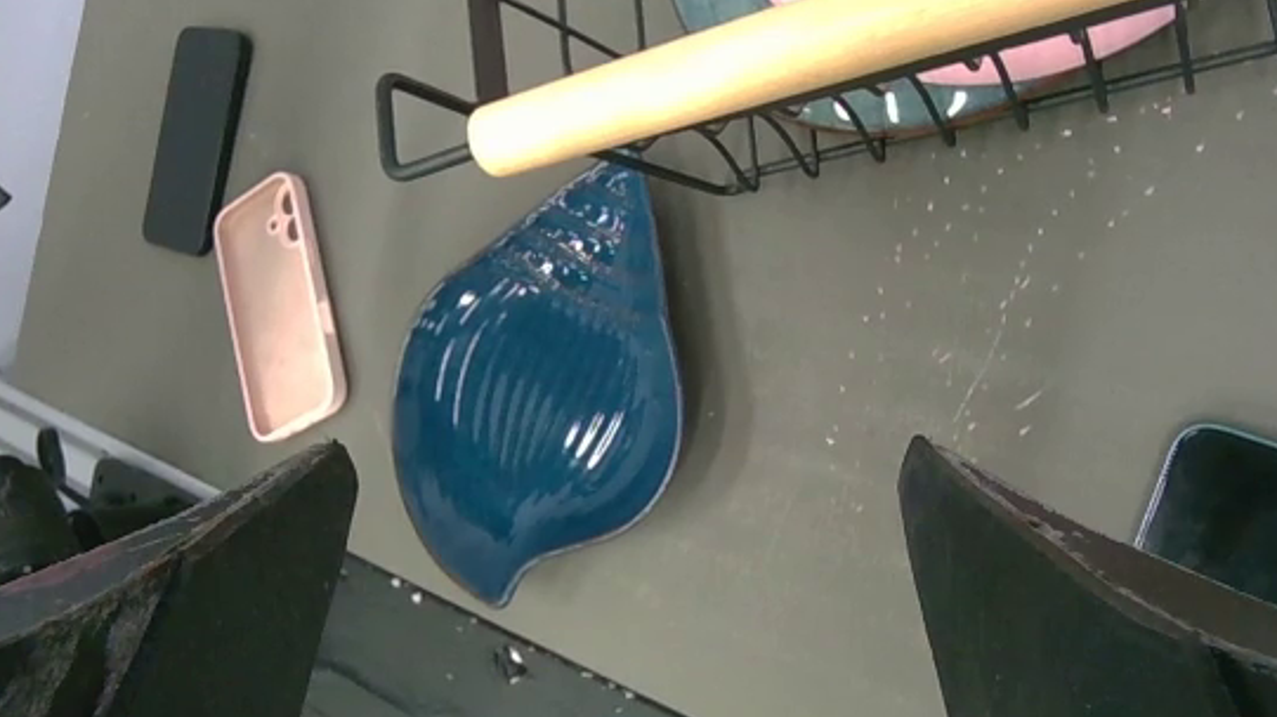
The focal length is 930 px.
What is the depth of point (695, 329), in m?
0.415
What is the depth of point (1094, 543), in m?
0.102
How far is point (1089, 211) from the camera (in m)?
0.337
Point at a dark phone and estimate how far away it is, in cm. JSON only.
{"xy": [211, 62], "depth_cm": 60.2}
